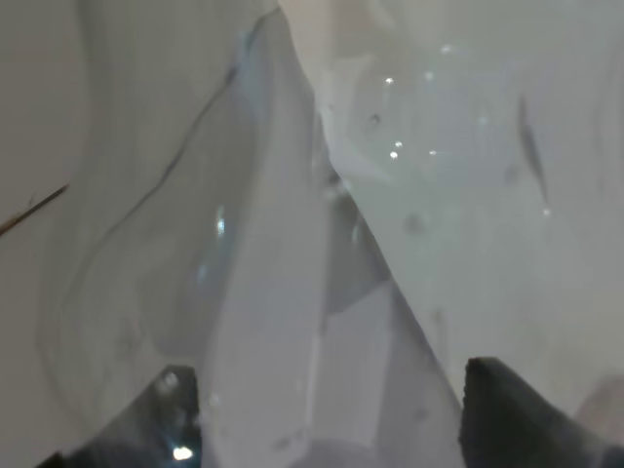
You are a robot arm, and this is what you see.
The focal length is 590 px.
Prompt: the depth at pixel (504, 45) in cm? Leave out the unit.
Response: 18.9

Prompt: Between pixel (564, 148) and pixel (568, 205), how far is it in cm? Leave out the unit.
Response: 2.3

Prompt: What depth does the camera see pixel (564, 148) at in cm? Leave out the unit.
Response: 19.6

